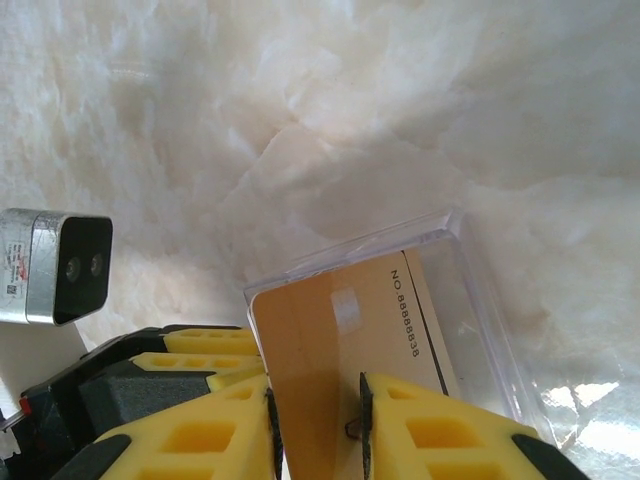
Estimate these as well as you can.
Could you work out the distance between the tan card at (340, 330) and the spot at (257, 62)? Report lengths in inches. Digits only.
5.7
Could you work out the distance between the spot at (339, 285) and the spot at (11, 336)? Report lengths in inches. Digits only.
5.2
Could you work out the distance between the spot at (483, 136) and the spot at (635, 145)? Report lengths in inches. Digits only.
1.6
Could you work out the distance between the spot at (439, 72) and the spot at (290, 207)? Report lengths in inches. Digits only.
3.6
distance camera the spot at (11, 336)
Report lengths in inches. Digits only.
5.7
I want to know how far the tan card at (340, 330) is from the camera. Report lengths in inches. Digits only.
3.7
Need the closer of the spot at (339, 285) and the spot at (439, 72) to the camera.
spot at (339, 285)
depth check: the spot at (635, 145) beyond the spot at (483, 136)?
Nope
